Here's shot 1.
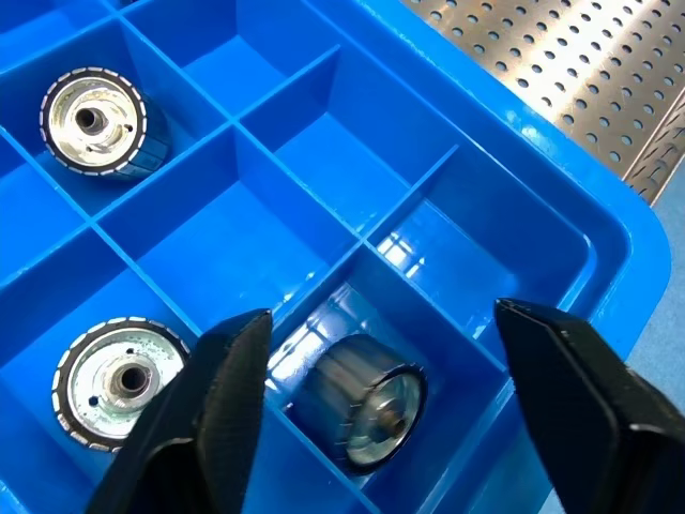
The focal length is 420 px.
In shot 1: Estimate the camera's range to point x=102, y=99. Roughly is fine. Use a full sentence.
Point x=102, y=99 lies at roughly 17 cm from the camera.
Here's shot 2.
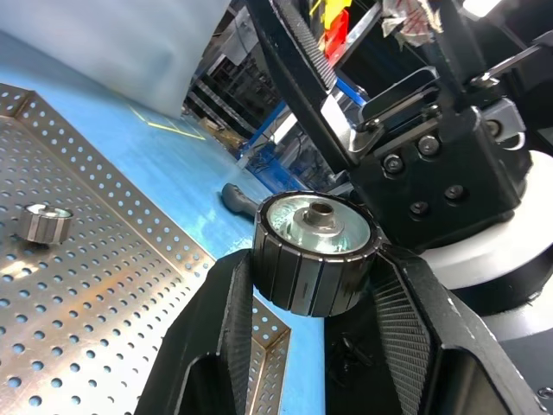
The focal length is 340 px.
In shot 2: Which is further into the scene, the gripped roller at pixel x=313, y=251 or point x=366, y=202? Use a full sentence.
Looking at the gripped roller at pixel x=313, y=251 and point x=366, y=202, the one further back is point x=366, y=202.
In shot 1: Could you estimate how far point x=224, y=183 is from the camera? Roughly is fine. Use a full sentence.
Point x=224, y=183 lies at roughly 19 cm from the camera.
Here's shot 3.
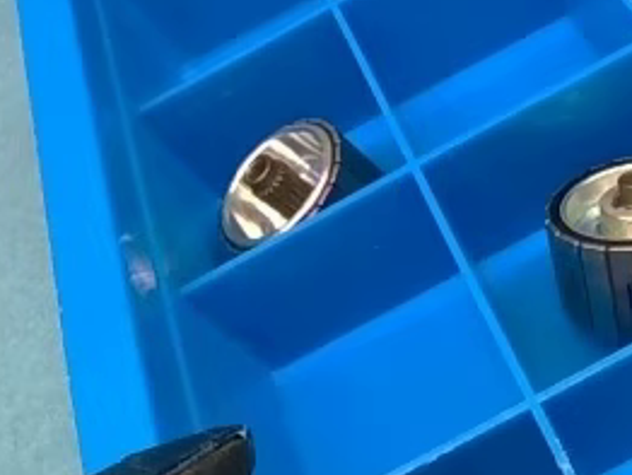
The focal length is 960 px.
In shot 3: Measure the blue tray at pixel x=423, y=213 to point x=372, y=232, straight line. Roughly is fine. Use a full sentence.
Taking depth into account, the blue tray at pixel x=423, y=213 and point x=372, y=232 are 1 cm apart.
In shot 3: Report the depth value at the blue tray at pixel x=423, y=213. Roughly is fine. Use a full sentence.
The blue tray at pixel x=423, y=213 is at a depth of 18 cm.
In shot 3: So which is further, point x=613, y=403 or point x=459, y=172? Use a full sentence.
Comparing point x=459, y=172 and point x=613, y=403, the more distant object is point x=459, y=172.
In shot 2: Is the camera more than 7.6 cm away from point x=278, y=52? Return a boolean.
True
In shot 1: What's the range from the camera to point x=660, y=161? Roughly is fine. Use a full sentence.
Seen from the camera, point x=660, y=161 lies at a depth of 33 cm.
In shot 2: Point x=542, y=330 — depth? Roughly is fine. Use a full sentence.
The z-distance from the camera to point x=542, y=330 is 11 cm.
